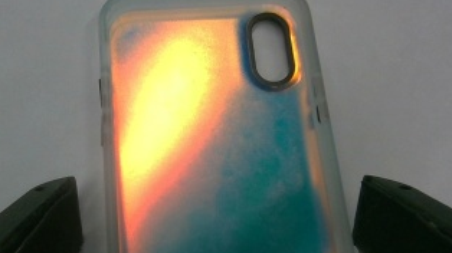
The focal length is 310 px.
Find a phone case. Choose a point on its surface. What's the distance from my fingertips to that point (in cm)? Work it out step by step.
Where the fingertips would meet: at (212, 192), depth: about 11.4 cm
Phone case: at (219, 214), depth: about 10.4 cm
Forward = object depth - fingertip depth = 10.4 - 11.4 = -1.0 cm
Right of the fingertips: about 0.1 cm
Down from the fingertips: about 0.7 cm
Distance = sqrt(forward^2 + right^2 + down^2) = sqrt((-1.0)^2 + 0.1^2 + 0.7^2) = 1.2 cm
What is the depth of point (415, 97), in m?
0.121
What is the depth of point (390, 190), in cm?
7.5
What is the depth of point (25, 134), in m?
0.107
